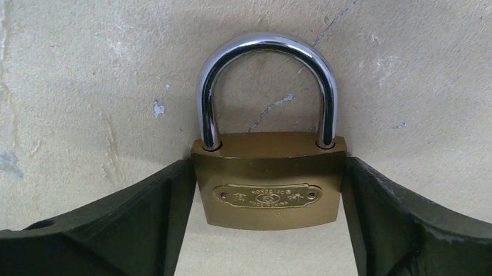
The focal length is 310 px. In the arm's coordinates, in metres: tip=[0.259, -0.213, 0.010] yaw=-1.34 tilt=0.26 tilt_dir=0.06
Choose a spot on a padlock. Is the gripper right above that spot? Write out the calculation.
Padlock: at (270, 172)
Going straight down, the gripper lands at: (268, 163)
Offset right in the image ≈ 0.000 m
Offset up in the image ≈ 0.006 m (as if seen from straight overhead; perspective puts the point's pixel below the landing spot)
Image right, in the arm's axes = (cos(yaw), sin(yaw)) = (cos(-1.34), sin(-1.34)) = (0.229, -0.973)
Image up, in the arm's axes = (-sin(yaw), cos(yaw)) = (0.973, 0.229)
Move = offset right · image right + offset up · image up = 0.000 · (0.229, -0.973) + 0.006 · (0.973, 0.229) = (0.006, 0.001) m
Target = tip + move = (0.259, -0.213) + (0.006, 0.001) = (0.265, -0.212) m
Length of the move = √(0.006² + 0.001²) = 0.006 m
Lined up (within 0.02 m)? 0.006 < 0.02, so yes
